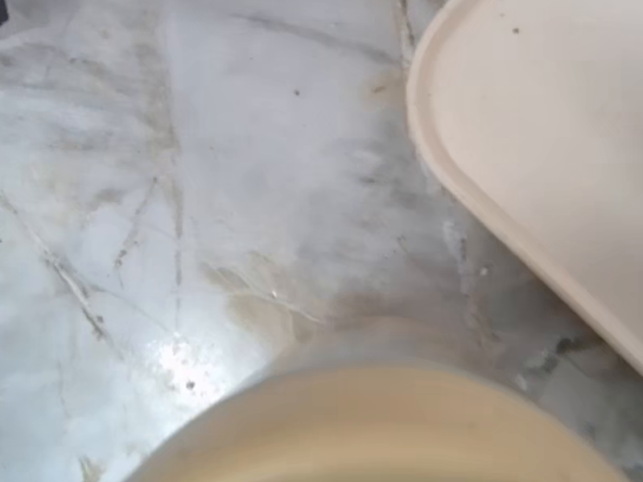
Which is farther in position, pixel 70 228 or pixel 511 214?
pixel 70 228

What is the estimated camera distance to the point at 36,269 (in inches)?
7.52

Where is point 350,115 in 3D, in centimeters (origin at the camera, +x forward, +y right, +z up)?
(17.7, 1.0, 3.9)

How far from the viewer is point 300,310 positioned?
0.580 feet

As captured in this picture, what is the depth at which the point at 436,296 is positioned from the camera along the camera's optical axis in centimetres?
17.0

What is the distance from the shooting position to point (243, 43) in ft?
0.60

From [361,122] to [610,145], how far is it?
0.261 feet

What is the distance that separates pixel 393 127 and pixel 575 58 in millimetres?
61

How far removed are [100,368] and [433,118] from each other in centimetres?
13.2

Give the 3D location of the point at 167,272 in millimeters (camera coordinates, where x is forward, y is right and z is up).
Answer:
(184, -49, -9)

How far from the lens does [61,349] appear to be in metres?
0.19

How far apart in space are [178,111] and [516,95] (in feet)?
0.36

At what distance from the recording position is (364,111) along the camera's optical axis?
0.18m

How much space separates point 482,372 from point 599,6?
0.379 ft

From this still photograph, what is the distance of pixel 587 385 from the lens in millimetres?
162

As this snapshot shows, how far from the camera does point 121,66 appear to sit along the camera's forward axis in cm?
19.0

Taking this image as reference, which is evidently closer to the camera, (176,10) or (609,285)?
(609,285)

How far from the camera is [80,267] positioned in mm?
189

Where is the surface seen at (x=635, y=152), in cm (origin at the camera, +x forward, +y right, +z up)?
(16.0, 9.9, 2.6)

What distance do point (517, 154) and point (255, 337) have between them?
10.0 centimetres

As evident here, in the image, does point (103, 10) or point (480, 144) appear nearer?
point (480, 144)
